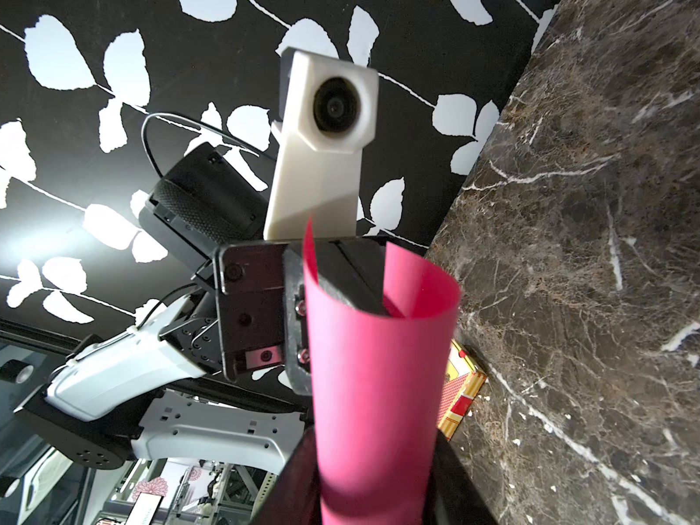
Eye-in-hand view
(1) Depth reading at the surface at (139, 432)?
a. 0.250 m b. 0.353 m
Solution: b
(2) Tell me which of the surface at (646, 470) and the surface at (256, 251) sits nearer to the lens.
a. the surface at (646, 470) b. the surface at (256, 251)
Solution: b
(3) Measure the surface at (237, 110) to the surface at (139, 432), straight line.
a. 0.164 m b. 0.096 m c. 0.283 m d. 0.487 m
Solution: d
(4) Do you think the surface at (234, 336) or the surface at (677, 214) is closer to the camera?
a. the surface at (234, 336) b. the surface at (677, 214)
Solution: a
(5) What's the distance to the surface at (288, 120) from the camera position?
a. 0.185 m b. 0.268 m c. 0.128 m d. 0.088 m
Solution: c
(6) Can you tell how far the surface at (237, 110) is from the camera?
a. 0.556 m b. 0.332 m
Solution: a
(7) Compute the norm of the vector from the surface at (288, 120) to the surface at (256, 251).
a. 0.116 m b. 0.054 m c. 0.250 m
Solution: b
